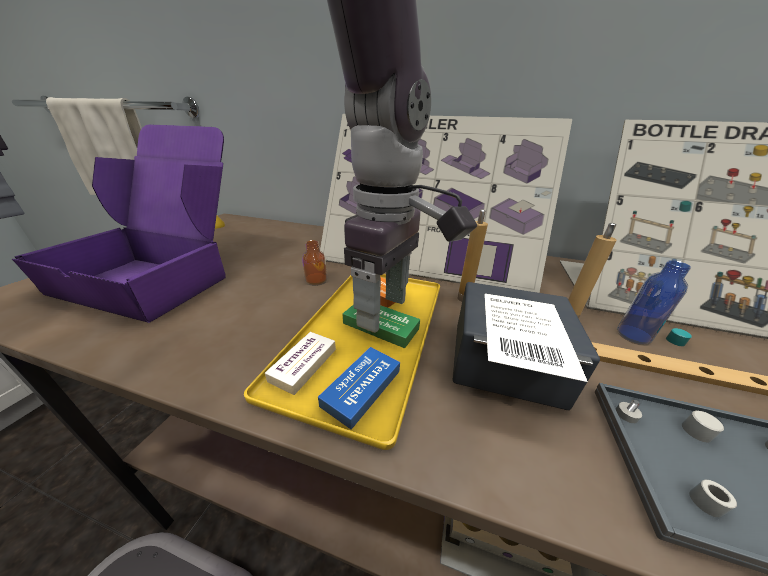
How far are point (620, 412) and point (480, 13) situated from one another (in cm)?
64.6

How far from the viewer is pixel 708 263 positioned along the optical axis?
1.323ft

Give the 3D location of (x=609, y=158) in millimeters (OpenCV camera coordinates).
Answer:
(434, -249, 526)

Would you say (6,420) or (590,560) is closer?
(590,560)

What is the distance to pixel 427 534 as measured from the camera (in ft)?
1.861

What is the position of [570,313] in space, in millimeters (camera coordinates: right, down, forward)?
(205, 28, 300)

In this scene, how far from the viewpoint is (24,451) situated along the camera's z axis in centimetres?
98.7

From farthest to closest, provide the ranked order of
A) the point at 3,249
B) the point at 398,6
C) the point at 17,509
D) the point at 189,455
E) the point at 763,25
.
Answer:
the point at 3,249
the point at 17,509
the point at 189,455
the point at 763,25
the point at 398,6

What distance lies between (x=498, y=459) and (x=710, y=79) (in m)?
0.679

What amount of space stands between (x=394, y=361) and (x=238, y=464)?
0.629m

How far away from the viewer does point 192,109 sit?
718 millimetres

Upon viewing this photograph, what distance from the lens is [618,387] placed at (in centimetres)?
29.0

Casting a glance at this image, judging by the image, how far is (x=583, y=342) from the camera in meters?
0.259

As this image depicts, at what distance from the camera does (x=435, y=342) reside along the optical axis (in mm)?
365

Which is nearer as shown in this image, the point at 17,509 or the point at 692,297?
the point at 692,297

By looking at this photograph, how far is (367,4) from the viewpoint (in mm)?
183

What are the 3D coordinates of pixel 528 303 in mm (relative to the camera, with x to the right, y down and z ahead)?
(166, 18, 314)

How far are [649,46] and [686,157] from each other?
200mm

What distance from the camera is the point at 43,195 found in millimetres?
1094

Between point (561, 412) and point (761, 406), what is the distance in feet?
0.729

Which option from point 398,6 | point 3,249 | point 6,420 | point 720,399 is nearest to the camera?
point 398,6

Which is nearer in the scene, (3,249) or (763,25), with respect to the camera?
(763,25)

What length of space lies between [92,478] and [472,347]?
1.379 meters
